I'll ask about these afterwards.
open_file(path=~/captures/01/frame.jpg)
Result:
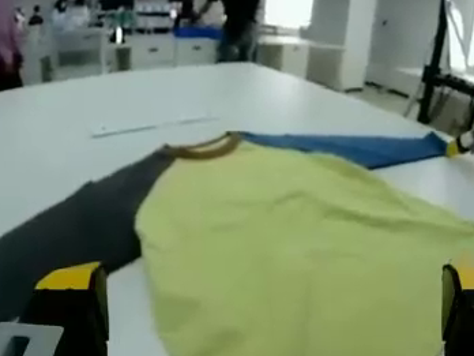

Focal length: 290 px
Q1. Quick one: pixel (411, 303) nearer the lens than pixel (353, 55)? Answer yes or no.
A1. Yes.

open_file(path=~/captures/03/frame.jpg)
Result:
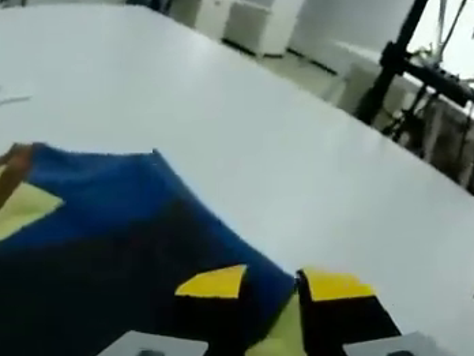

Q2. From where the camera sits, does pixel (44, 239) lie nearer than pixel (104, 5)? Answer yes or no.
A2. Yes.

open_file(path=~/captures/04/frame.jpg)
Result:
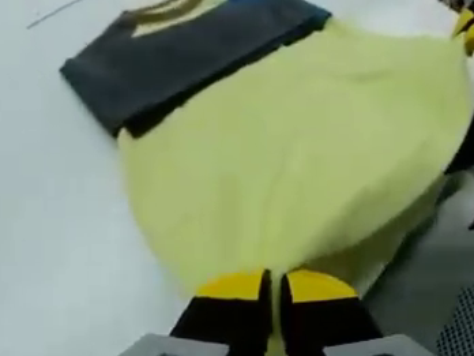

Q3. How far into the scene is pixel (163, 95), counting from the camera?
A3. 0.26 m.

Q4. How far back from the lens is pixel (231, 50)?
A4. 0.30 m.

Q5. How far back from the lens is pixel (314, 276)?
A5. 0.10 m.

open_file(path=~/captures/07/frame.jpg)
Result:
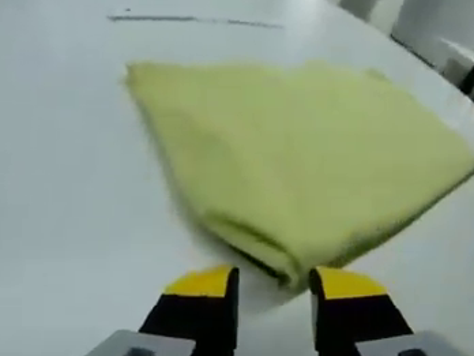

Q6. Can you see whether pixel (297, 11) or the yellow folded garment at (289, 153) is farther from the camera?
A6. Pixel (297, 11).

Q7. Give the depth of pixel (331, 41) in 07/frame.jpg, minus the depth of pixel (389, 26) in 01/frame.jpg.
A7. -3.58 m.

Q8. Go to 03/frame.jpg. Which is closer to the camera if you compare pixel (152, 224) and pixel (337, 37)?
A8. Pixel (152, 224).

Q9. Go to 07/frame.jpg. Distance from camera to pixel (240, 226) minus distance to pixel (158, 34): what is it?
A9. -0.17 m.

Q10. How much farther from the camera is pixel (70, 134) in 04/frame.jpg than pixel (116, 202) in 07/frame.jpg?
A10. 0.10 m.

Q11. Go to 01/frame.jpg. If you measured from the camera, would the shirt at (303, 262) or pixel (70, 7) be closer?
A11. The shirt at (303, 262).

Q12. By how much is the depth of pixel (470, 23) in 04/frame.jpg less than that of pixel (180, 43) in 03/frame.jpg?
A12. 0.33 m.

